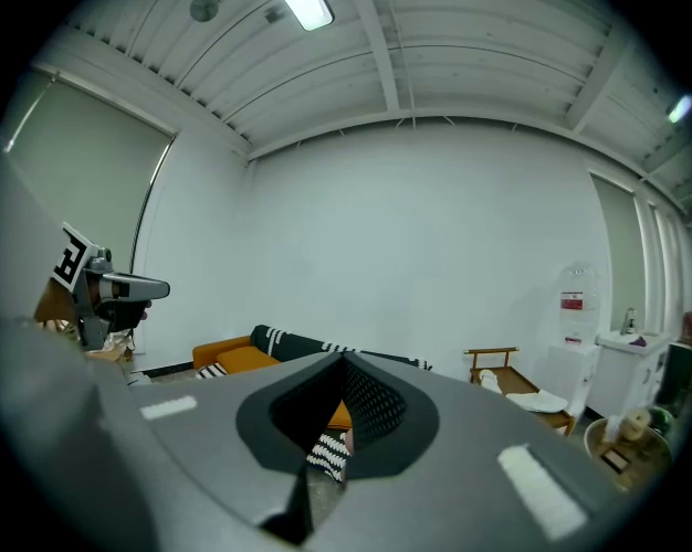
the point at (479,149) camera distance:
995 mm
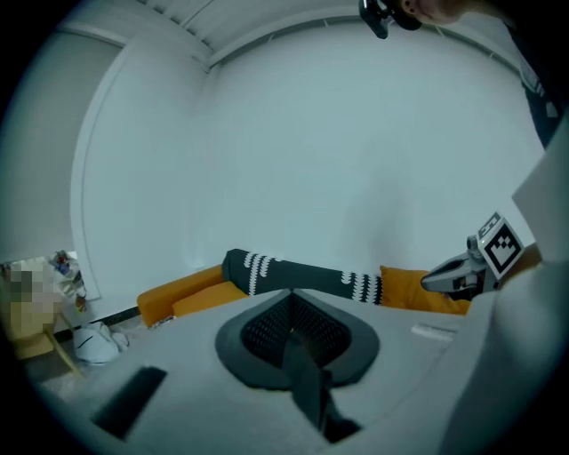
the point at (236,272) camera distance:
823 mm
